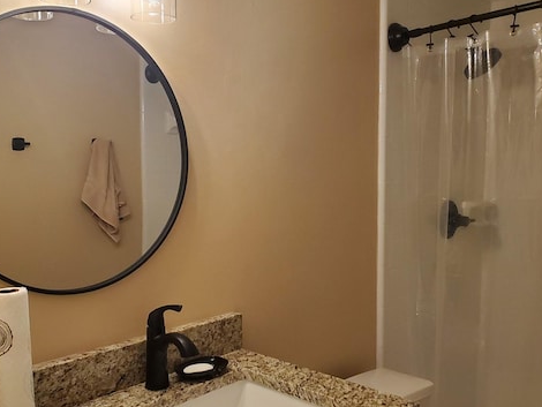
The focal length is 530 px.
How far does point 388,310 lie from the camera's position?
7.37 ft

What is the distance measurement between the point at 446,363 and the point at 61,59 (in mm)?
1878

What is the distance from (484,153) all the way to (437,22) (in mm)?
710

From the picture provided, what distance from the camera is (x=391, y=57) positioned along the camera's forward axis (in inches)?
87.9

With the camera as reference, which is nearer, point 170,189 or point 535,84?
point 170,189

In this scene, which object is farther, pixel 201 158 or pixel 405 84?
pixel 405 84

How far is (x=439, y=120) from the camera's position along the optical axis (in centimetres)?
222

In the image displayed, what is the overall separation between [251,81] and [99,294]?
2.68 ft

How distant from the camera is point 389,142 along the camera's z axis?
223cm

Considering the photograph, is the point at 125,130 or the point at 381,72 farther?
the point at 381,72

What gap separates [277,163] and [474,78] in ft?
3.06

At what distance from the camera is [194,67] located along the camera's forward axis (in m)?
1.50

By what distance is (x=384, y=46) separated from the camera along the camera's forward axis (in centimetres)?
221

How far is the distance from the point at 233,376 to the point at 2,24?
3.34 feet

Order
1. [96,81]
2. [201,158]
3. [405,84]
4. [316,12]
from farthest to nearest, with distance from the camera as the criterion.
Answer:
[405,84] > [316,12] > [201,158] > [96,81]

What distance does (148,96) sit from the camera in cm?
138

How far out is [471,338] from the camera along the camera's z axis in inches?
88.0

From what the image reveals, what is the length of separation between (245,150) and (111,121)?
0.47 metres

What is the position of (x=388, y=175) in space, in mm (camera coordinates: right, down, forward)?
(488, -114, 2238)

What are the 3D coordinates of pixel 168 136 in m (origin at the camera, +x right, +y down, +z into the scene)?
(-0.28, -0.18, 1.43)

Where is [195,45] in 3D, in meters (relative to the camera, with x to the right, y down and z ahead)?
(-0.22, -0.45, 1.51)

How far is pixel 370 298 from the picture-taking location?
86.6 inches

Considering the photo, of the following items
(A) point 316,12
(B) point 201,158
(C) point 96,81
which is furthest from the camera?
(A) point 316,12
